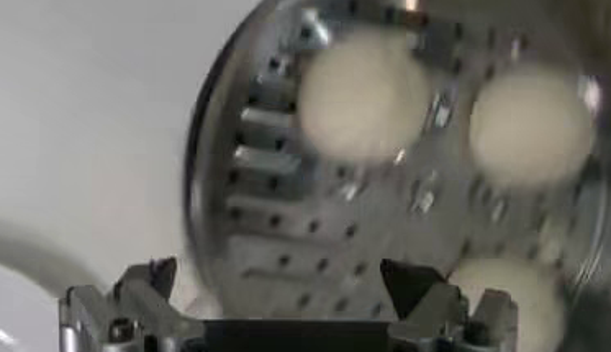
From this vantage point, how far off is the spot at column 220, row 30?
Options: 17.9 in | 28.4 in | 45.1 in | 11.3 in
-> 17.9 in
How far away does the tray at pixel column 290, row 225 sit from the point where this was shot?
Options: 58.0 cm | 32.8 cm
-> 32.8 cm
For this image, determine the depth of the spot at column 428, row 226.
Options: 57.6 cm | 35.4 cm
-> 35.4 cm
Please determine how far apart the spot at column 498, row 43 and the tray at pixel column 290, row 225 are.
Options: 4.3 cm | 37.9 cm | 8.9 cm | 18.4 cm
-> 18.4 cm
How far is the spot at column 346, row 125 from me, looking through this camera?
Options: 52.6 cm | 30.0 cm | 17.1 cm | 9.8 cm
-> 30.0 cm
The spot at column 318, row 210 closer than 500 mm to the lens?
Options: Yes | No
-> Yes
